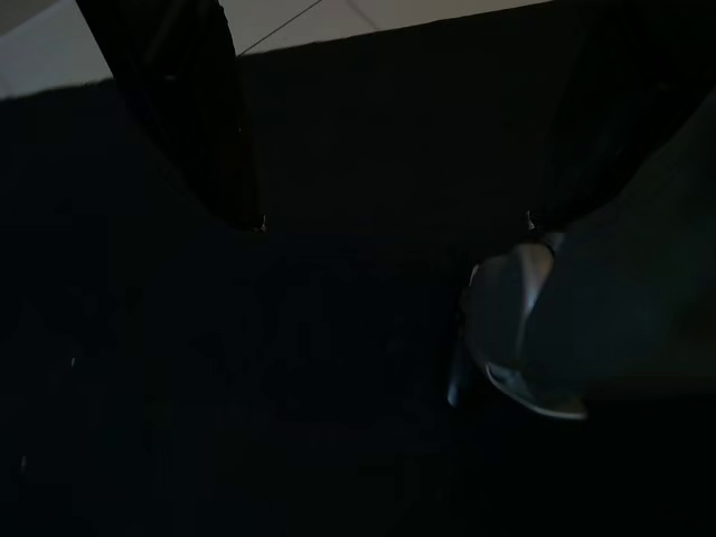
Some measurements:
Guess how far the spot at pixel (216,377) is from the lens. Roughly is fine. 598 mm.
What's the z-distance of the spot at pixel (190,471) from the camera? Roughly is fine. 563 mm.
Which is closer: the spot at pixel (123,415), the spot at pixel (591,163)? The spot at pixel (591,163).
